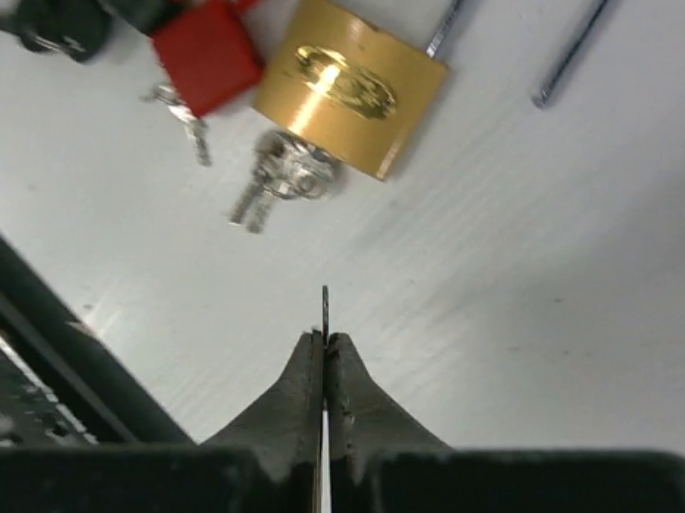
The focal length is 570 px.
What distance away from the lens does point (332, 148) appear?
0.204 m

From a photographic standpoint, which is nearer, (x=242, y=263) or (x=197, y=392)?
(x=242, y=263)

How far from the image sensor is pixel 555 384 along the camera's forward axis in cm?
21.9

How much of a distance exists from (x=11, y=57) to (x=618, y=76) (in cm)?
24.2

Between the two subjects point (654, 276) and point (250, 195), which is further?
point (250, 195)

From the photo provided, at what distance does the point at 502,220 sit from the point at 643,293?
56 millimetres

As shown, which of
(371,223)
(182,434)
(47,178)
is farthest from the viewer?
(182,434)

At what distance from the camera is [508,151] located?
204 millimetres

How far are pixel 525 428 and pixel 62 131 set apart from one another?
0.233 m

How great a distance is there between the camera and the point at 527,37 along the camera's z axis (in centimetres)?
19.4

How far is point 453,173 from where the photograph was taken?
0.210 m

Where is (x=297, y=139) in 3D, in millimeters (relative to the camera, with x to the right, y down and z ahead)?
(-17, -44, 220)

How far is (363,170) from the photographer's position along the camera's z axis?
205 mm

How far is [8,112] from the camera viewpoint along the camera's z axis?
0.834 ft

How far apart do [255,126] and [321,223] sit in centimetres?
4.6

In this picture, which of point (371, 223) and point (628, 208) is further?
point (371, 223)

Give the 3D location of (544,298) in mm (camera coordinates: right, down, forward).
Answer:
(75, 16, 213)

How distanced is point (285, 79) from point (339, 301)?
8.8 centimetres

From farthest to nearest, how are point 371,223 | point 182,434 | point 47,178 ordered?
point 182,434, point 47,178, point 371,223

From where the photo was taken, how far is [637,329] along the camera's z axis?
0.677ft

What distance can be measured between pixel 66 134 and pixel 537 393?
0.225m

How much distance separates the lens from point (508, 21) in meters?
0.194

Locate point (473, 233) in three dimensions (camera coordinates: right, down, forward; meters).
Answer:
(0.048, -0.008, 0.214)
